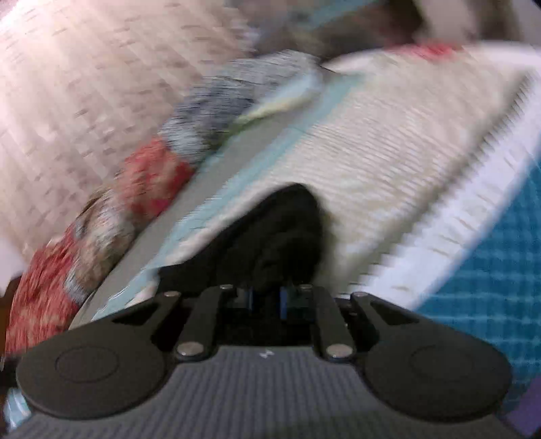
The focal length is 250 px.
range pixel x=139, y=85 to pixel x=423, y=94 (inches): 51.9
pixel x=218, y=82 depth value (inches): 30.7
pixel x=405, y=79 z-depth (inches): 11.4
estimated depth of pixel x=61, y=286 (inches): 27.3
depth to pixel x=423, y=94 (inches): 9.4
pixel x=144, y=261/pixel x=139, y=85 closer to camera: pixel x=144, y=261
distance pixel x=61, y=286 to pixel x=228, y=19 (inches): 59.4
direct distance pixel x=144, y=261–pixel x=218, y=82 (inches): 24.9
